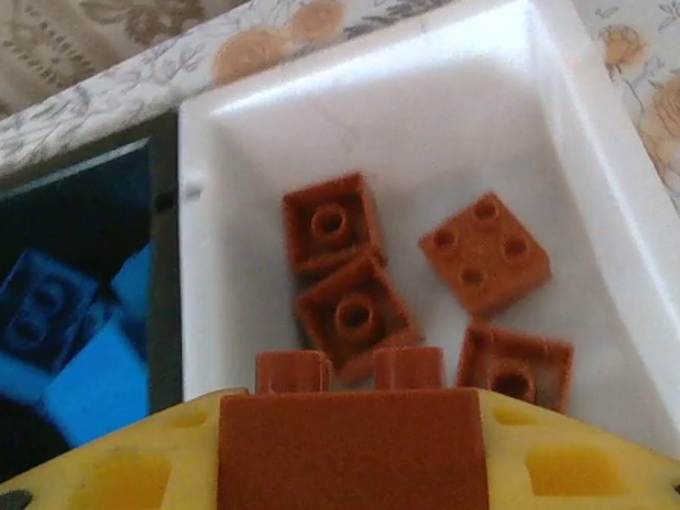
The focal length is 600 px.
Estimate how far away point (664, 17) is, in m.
0.235
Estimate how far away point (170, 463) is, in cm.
7.0
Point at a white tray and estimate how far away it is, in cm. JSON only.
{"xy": [486, 93], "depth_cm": 19.2}
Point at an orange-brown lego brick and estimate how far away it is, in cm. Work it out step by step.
Location: (355, 475)
Edges: (219, 475), (486, 475)
Size in the image = 486 - 219 = 267 px
Physical size ≈ 3.0 cm
Distance from the camera = focal length * physical size / size in the image = 600 * 3.0 / 267 = 6.7 cm
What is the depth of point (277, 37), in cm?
30.6
